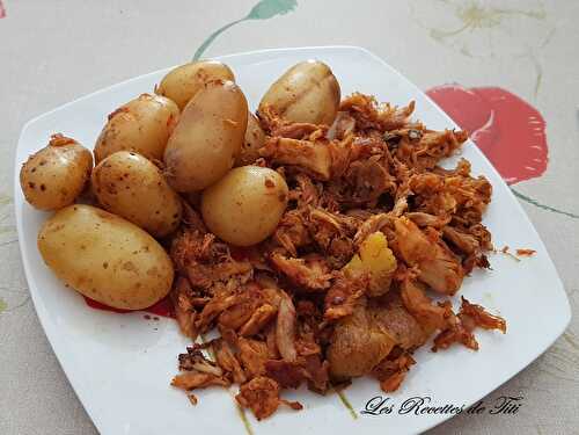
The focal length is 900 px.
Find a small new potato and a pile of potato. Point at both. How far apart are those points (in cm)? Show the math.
Small new potato: at (105, 258), depth ≈ 41.2 cm
Pile of potato: at (166, 179), depth ≈ 42.8 cm
Difference in the image plane ≈ 4.4 cm
Depth difference = 42.8 - 41.2 = 1.6 cm
Distance = √(difference in the image plane² + depth difference²) = √(4.4² + 1.6²) = 4.7 cm
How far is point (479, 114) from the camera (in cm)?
56.9
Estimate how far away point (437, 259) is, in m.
0.438
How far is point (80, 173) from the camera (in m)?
0.427
